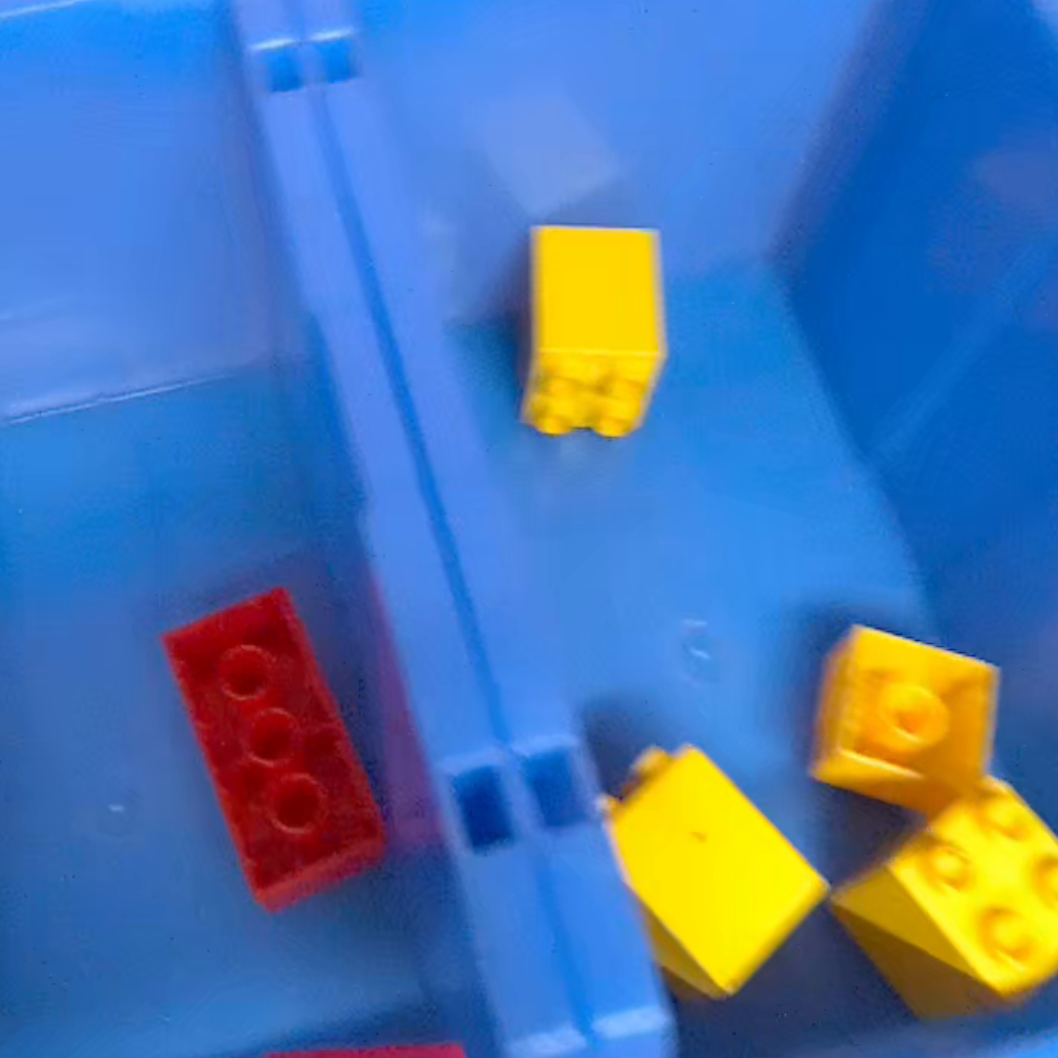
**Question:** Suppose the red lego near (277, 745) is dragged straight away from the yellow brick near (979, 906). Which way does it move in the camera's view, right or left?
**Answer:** left

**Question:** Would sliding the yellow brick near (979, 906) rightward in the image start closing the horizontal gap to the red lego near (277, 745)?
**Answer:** no

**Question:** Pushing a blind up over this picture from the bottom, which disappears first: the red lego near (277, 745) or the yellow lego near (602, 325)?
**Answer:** the red lego

